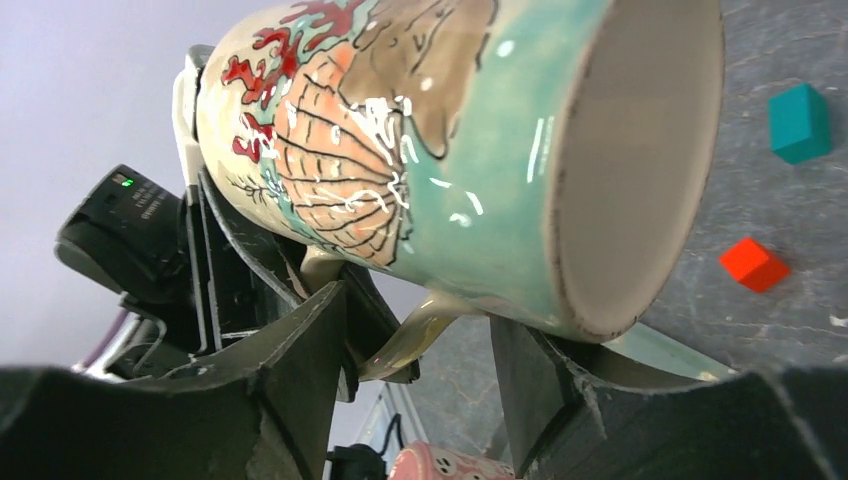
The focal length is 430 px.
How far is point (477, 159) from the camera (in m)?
0.073
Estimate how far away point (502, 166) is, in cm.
7.1
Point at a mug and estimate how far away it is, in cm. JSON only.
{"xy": [466, 140], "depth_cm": 7.4}
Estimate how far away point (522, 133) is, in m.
0.068
